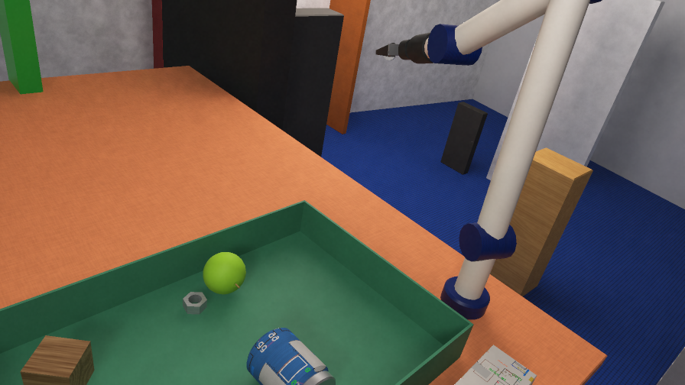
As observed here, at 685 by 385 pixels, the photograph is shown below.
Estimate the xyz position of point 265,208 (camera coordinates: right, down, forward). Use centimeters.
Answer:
(-16.5, 3.4, 107.1)

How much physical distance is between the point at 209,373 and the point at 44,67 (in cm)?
216.5

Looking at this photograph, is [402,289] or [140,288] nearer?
[140,288]

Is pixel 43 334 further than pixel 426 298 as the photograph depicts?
No

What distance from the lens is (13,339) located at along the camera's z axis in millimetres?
672

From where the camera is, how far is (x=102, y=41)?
238.5 cm

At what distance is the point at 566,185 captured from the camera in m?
1.795

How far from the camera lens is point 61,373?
596mm

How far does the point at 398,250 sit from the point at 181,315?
44.6 centimetres

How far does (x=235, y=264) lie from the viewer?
0.803m

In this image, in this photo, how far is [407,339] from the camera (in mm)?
812

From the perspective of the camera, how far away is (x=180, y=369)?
2.276 feet

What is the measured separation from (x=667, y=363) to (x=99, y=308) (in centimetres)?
203.0

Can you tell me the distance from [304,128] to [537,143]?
144.7 cm

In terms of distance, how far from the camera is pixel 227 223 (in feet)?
3.290

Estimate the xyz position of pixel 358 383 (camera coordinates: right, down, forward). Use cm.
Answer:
(2.4, 27.7, 72.4)

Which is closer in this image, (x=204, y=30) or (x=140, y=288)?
(x=140, y=288)
